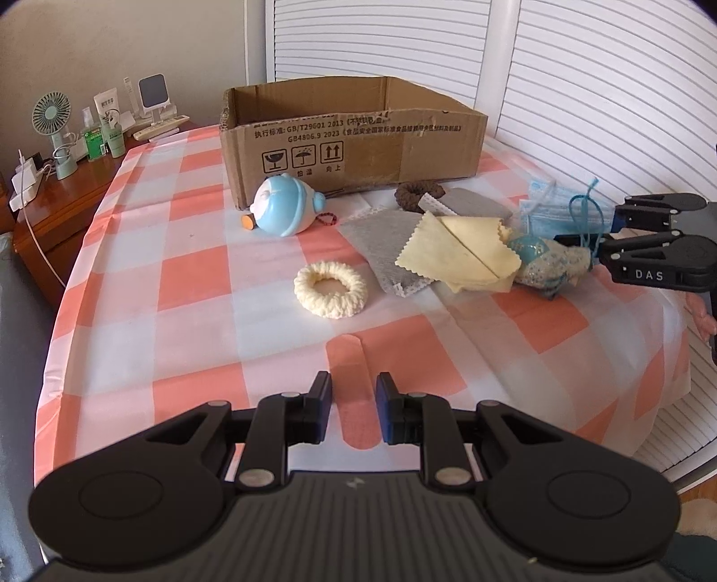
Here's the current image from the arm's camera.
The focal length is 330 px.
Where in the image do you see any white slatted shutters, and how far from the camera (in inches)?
(605, 89), 12.1 inches
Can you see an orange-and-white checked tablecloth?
Yes.
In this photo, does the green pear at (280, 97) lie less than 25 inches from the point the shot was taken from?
I can't answer that: there isn't a green pear in the photo.
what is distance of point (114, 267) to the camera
8.8 inches.
